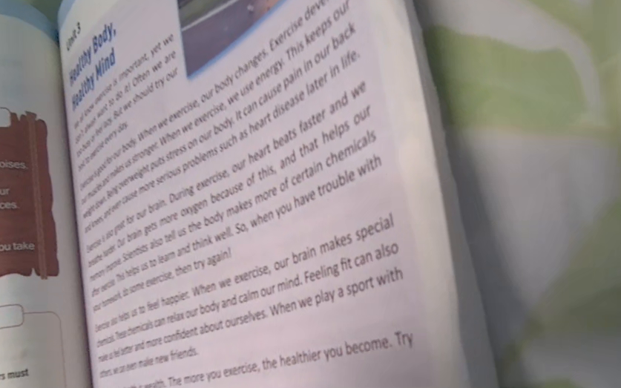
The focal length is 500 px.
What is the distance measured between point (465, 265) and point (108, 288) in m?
0.14

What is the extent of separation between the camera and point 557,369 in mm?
95

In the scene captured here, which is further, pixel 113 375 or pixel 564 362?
pixel 113 375

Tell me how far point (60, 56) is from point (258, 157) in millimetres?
141

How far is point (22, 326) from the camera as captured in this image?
0.19 meters

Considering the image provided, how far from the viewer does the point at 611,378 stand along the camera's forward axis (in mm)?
89

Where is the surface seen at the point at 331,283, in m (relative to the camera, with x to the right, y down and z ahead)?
(0.005, 0.021, 0.122)

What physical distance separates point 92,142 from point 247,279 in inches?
4.11

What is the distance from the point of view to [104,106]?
20.3cm

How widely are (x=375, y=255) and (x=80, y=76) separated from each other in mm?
163

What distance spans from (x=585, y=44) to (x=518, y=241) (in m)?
0.04

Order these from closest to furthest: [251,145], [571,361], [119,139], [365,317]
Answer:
[571,361], [365,317], [251,145], [119,139]

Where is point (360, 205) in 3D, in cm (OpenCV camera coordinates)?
(1.2, 0.3, 11.9)

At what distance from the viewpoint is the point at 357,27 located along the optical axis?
0.12 meters

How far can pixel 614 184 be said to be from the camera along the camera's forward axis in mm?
94

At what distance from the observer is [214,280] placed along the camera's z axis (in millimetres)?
151

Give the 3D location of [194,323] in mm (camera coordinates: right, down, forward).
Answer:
(-36, 39, 155)

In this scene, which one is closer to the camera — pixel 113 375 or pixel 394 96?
pixel 394 96

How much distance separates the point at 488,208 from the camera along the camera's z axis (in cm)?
10.9

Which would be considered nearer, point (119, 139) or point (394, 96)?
point (394, 96)

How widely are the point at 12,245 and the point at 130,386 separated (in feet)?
0.24

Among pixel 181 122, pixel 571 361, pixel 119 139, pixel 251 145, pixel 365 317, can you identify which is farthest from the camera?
pixel 119 139

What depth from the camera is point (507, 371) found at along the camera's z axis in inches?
3.99
